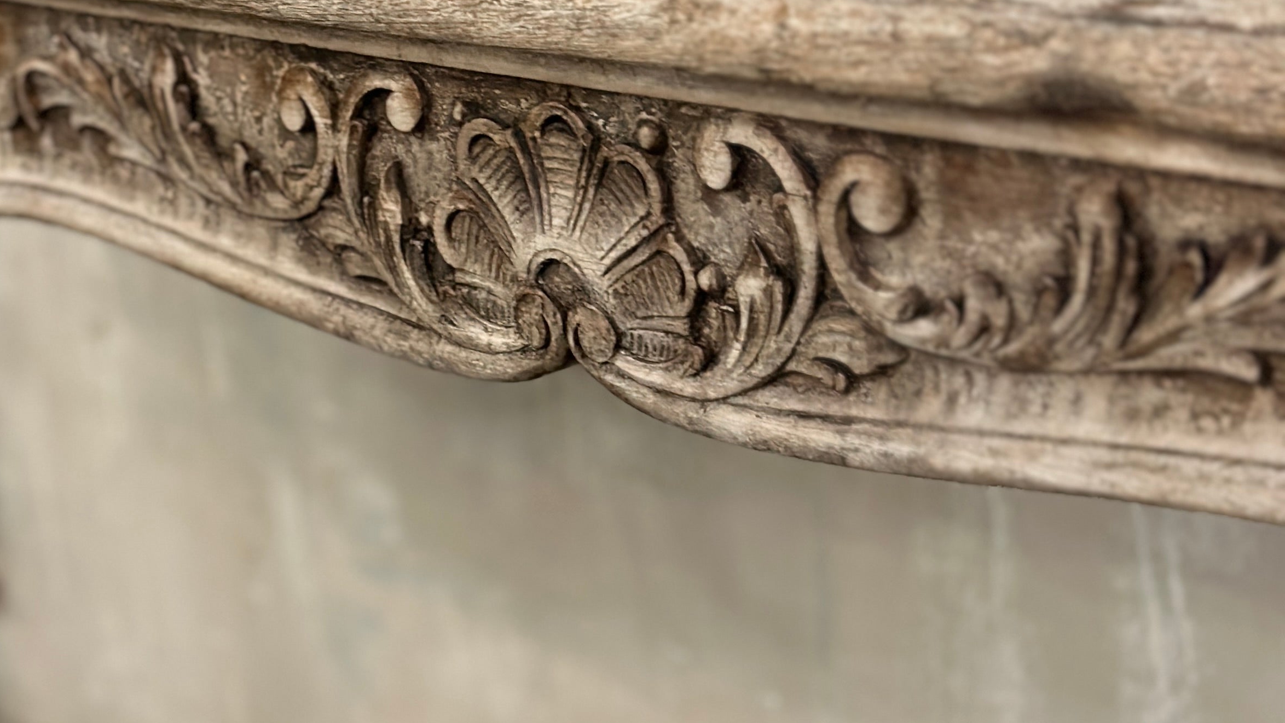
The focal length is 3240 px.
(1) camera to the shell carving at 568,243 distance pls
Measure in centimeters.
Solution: The distance between the camera and the shell carving at 568,243 comes out to 108 cm.
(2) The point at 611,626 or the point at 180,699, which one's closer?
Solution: Comparing the point at 180,699 with the point at 611,626, the nearer to the camera is the point at 611,626.
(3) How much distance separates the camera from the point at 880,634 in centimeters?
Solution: From the lens, the point at 880,634 is about 169 cm away.
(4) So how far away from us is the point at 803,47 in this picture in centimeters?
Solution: The point at 803,47 is at a depth of 96 cm.
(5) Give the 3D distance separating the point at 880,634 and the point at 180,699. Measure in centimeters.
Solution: Measured point to point, the point at 880,634 and the point at 180,699 are 73 cm apart.
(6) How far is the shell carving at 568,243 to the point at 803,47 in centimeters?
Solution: The vector from the shell carving at 568,243 to the point at 803,47 has a length of 15 cm.
